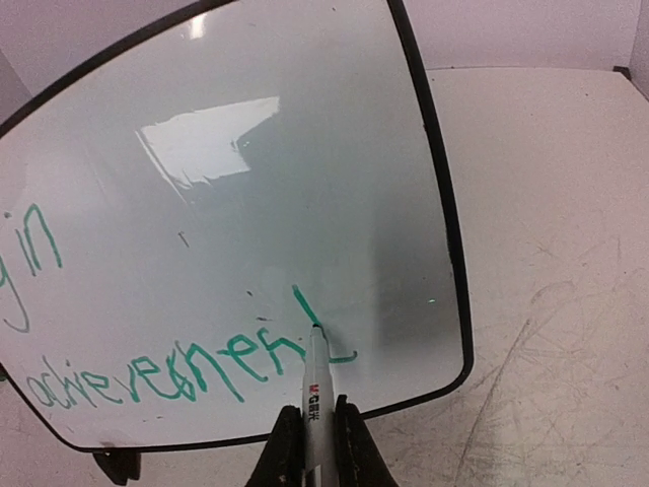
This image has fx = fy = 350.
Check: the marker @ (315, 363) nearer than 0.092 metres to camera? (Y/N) N
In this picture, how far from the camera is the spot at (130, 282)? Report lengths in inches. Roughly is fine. Its depth is about 6 inches.
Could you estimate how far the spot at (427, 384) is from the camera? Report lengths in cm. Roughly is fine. 17 centimetres from the camera.
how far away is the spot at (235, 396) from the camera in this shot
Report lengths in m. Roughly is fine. 0.17 metres, roughly.
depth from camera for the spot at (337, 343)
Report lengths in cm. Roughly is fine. Around 16 centimetres.
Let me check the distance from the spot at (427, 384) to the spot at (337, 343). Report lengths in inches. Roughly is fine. That's roughly 2 inches.
